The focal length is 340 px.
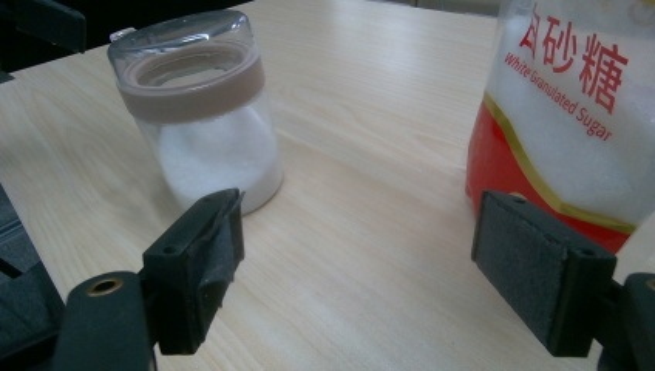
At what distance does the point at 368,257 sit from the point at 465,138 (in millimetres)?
146

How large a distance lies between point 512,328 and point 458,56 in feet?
1.11

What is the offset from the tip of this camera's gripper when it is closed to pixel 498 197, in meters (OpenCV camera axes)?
(0.036, -0.003, -0.025)

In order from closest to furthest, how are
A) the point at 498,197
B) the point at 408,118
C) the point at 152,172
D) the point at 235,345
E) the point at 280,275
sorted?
the point at 498,197 < the point at 235,345 < the point at 280,275 < the point at 152,172 < the point at 408,118

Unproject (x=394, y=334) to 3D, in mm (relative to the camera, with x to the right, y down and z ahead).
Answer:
(32, 71, 159)

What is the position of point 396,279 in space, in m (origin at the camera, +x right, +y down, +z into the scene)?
(0.037, 0.051, 0.182)

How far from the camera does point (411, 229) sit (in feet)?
0.68

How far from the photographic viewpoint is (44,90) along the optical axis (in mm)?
430

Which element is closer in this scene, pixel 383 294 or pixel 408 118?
pixel 383 294

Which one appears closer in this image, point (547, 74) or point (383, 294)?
point (547, 74)

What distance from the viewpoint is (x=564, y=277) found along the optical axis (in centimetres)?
6.5

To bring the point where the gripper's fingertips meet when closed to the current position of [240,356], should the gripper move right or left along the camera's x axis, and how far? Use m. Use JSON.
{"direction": "left", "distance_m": 0.050}

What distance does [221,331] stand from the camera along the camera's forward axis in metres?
0.17

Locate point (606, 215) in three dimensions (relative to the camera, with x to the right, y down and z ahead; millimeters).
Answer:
(101, 11, 120)

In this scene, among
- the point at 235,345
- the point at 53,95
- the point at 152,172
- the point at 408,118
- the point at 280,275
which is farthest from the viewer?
the point at 53,95

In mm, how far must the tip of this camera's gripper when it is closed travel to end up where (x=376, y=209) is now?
112

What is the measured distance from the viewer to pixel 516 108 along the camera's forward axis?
0.16 meters

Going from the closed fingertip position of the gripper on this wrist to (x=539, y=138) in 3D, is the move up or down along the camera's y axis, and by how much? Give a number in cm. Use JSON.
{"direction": "up", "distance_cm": 2.7}

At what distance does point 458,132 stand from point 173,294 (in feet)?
0.88

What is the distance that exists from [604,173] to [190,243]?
0.446 ft

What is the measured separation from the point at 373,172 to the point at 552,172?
0.13 meters

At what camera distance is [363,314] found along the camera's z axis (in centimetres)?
16.8

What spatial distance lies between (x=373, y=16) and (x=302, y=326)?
0.53 meters

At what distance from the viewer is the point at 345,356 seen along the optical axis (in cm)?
15.3

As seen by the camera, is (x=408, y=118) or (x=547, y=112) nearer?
(x=547, y=112)

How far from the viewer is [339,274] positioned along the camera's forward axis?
18.7 cm

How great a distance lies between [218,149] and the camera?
0.19 metres
